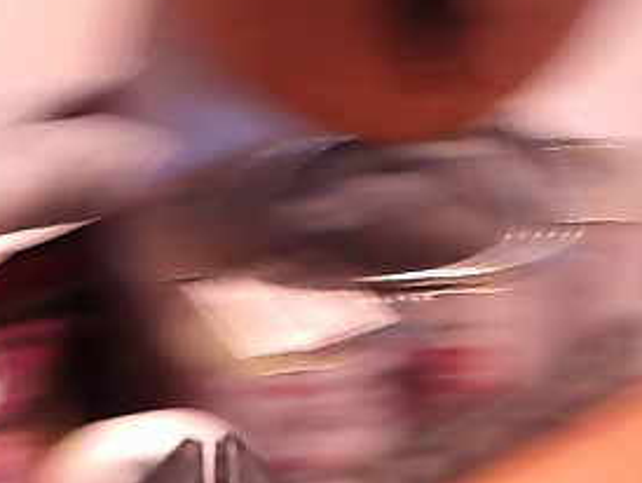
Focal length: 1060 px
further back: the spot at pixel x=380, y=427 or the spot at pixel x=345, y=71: The spot at pixel x=380, y=427
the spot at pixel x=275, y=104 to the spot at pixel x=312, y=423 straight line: 5.8 inches
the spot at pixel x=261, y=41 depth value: 17.8 inches
